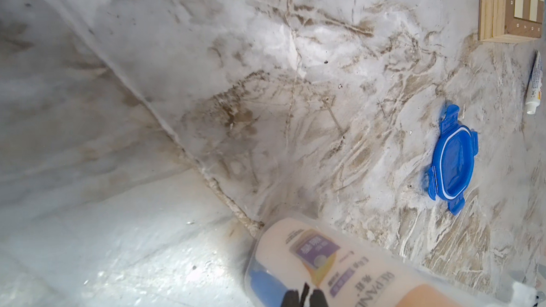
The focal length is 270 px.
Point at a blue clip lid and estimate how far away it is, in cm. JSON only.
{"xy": [452, 158], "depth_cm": 31.9}
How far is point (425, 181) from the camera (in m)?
0.294
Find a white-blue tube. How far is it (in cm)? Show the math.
Pixel: (533, 84)
Endpoints: (530, 114), (539, 52)
Apparent span = sqrt((539 - 530)**2 + (114 - 52)**2) = 63 px
Real span ~ 10.1 cm
Depth = focal length * real span / apparent span = 270 * 10.1 / 63 = 43.3 cm
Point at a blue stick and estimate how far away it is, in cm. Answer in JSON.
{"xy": [267, 291], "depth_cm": 14.6}
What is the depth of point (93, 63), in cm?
12.0
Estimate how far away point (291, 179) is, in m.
0.190
